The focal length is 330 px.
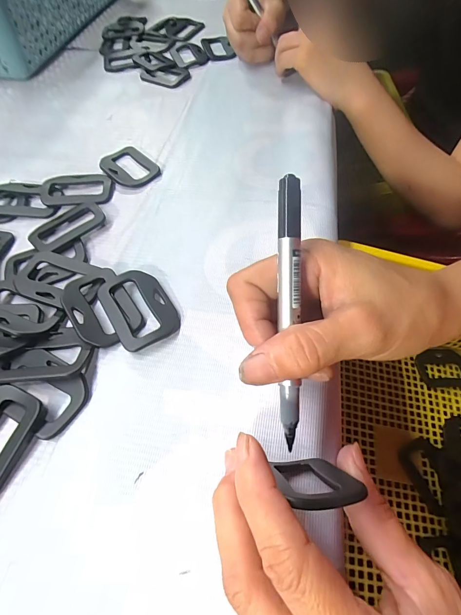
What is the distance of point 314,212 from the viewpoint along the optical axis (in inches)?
10.95

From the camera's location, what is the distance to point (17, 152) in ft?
1.15

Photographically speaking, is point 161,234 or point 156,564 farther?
point 161,234

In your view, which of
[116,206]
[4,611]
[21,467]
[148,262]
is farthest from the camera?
[116,206]

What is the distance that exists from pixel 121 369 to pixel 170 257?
95 millimetres

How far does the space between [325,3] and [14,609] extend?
0.83m

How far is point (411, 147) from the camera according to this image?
388mm

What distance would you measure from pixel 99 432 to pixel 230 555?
110mm

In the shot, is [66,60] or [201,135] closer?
[201,135]

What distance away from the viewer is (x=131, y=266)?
258mm

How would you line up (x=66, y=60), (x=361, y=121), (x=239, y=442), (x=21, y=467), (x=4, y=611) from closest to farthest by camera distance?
1. (x=239, y=442)
2. (x=4, y=611)
3. (x=21, y=467)
4. (x=361, y=121)
5. (x=66, y=60)

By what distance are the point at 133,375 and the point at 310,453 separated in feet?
0.38

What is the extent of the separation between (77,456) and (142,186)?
228 millimetres

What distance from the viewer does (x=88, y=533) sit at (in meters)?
0.17

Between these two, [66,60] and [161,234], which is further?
[66,60]

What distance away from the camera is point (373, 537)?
132 millimetres

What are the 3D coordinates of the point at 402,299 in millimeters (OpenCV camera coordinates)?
(75, -4, 145)

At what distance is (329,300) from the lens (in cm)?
15.5

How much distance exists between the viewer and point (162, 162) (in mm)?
329

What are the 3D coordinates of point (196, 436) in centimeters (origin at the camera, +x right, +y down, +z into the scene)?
(-2.0, 7.4, 19.0)

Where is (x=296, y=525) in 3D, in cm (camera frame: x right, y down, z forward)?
(2.2, 7.2, 11.0)

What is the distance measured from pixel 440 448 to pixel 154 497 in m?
0.29

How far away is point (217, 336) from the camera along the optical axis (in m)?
0.22
